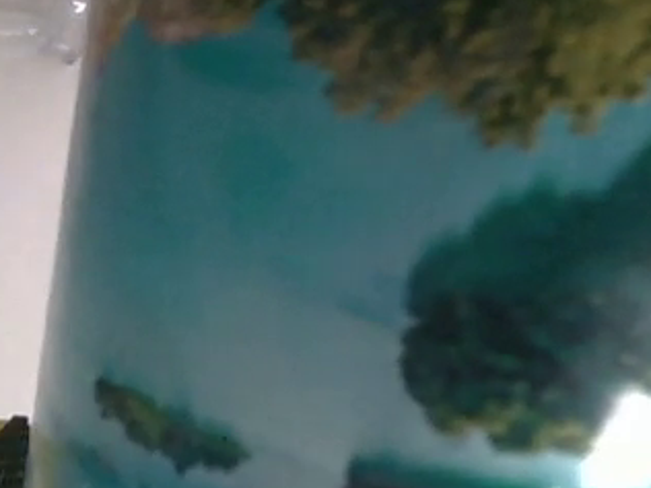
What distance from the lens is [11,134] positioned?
23.9cm

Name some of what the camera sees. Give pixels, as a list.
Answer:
- plastic bottle [458,283]

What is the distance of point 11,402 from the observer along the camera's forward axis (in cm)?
22.2

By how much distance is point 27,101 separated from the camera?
24.4 cm

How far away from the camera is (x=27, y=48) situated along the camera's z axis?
0.812ft
